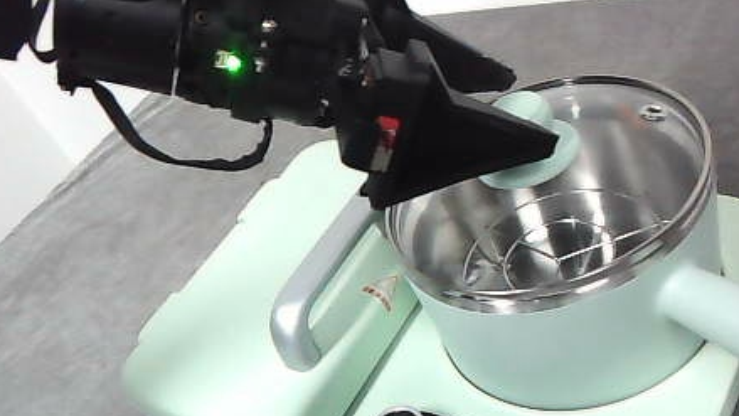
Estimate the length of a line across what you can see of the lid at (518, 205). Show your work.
Physical size ≈ 14.9 cm
Edge pixels: (399, 252), (707, 133)
Size in pixels = √((707 − 399)² + (252 − 133)²) = 330 px
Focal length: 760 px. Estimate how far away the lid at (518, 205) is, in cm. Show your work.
Depth = focal length × physical size ÷ size in pixels = 760 × 14.9 ÷ 330 = 34.3 cm
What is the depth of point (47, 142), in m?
1.60
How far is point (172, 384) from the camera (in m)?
0.47
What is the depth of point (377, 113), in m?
0.31
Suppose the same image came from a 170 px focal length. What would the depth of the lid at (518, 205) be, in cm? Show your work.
Depth = focal length × physical size ÷ size in pixels = 170 × 14.9 ÷ 330 = 7.7 cm
